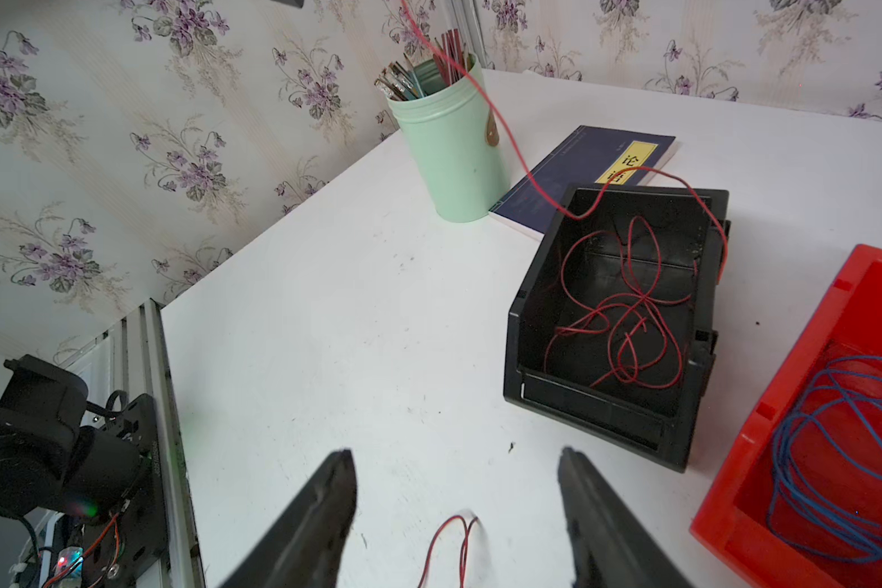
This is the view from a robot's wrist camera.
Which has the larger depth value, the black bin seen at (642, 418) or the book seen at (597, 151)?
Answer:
The book.
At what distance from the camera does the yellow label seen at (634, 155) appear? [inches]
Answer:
About 17.2 inches.
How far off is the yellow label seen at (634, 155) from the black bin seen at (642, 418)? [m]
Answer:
About 0.301 metres.
